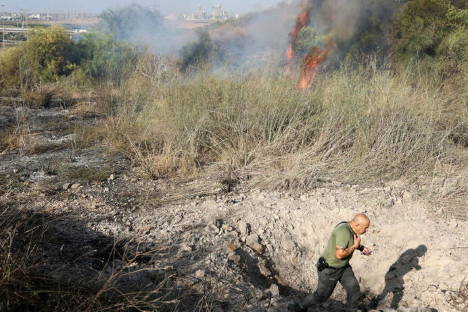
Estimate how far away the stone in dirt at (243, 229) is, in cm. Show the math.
Opposite edges: (244, 221), (244, 237)
True size ≈ 16.7 cm
Size in pixels = 237 − 221 = 16 px
Focal length ≈ 400 px
Depth = focal length × true size / size in pixels = 400 × 16.7 / 16 = 417.5 cm
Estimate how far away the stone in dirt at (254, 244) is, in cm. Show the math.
Opposite edges: (247, 235), (263, 251)
True size ≈ 23.6 cm
Size in pixels = √((263 − 247)² + (251 − 235)²) = 23 px
Depth = focal length × true size / size in pixels = 400 × 23.6 / 23 = 410.4 cm
